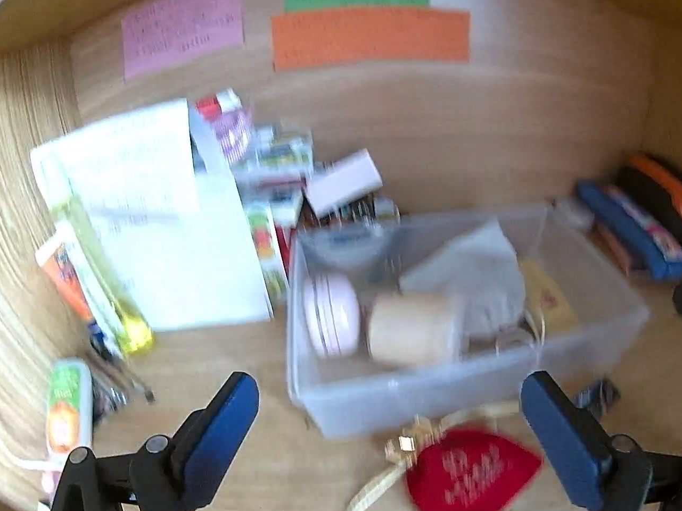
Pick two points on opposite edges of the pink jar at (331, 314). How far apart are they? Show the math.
Actual span ≈ 6.2 cm
Edges: (326, 274), (338, 356)
Apparent span = sqrt((338 - 326)^2 + (356 - 274)^2) = 83 px
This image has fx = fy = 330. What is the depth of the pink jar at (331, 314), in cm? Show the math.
Depth = focal length * actual span / apparent span = 330 * 6.2 / 83 = 24.7 cm
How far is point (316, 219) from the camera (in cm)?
31.1
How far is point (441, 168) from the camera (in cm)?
37.5
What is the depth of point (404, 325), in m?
0.217
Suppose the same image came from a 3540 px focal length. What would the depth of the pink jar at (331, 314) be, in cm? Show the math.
Depth = focal length * actual span / apparent span = 3540 * 6.2 / 83 = 264.4 cm
